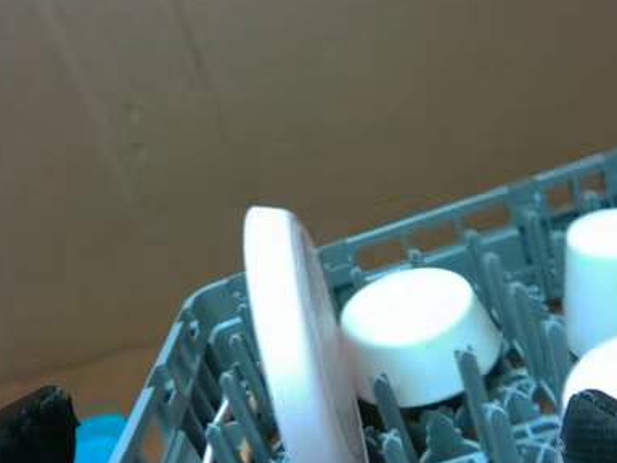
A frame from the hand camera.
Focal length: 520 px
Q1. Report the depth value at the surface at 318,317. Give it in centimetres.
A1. 27 centimetres.

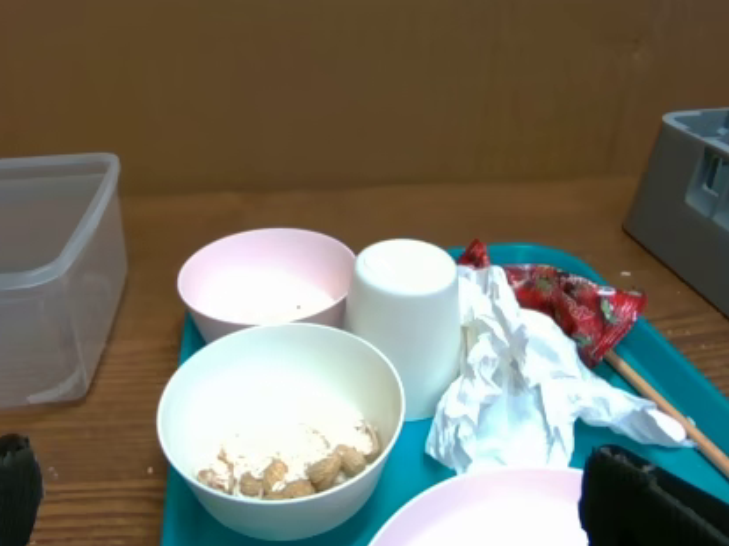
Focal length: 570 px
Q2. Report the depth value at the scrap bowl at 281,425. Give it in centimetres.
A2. 31 centimetres.

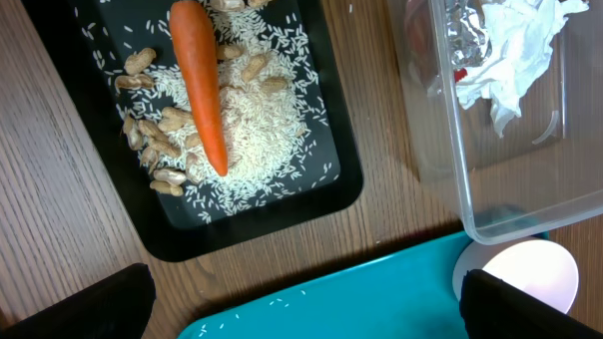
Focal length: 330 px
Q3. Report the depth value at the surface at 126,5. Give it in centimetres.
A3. 25 centimetres.

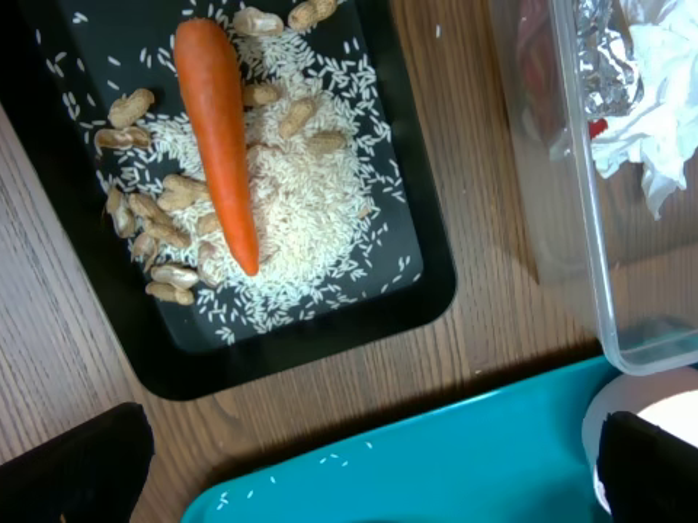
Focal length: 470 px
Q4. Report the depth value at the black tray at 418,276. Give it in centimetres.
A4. 31 centimetres.

